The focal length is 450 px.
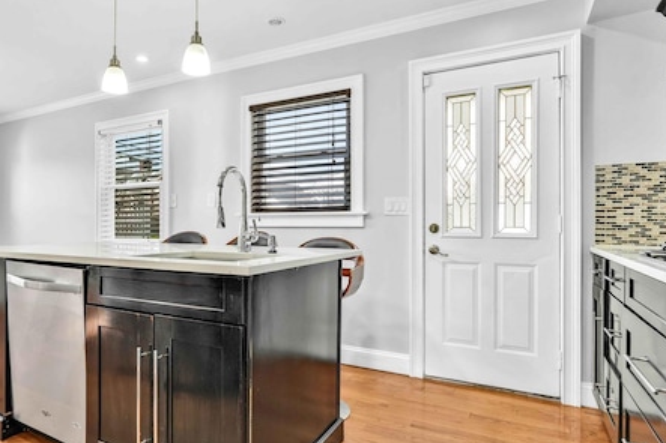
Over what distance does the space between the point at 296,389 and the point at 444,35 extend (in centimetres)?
260

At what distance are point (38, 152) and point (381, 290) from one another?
4.68m

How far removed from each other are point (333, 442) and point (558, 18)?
280 cm

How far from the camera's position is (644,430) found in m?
1.71

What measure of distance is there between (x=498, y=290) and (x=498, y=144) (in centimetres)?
95

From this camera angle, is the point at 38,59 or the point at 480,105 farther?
the point at 38,59

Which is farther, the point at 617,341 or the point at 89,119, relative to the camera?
the point at 89,119

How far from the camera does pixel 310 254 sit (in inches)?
79.0

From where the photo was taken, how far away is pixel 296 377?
71.1 inches

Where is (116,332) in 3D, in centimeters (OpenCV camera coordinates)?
(-85, 44, 166)

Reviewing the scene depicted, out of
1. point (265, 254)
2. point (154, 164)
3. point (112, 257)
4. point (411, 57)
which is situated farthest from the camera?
point (154, 164)

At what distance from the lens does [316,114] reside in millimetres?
3664

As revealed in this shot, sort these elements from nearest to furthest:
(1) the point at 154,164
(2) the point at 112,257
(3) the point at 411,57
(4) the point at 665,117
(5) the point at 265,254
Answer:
(2) the point at 112,257
(5) the point at 265,254
(4) the point at 665,117
(3) the point at 411,57
(1) the point at 154,164

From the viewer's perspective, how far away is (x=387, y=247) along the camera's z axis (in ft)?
11.2

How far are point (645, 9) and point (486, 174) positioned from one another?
1219 mm

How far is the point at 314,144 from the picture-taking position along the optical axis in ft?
12.0

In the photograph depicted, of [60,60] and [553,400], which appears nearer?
[553,400]

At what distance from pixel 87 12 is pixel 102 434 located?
279 cm

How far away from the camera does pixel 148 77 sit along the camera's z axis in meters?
4.37

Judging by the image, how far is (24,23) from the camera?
121 inches

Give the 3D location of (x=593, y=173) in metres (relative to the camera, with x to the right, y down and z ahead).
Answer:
(1.52, -0.29, 2.90)

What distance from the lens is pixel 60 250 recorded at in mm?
1984

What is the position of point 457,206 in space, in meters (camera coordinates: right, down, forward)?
(0.83, -0.11, 3.21)
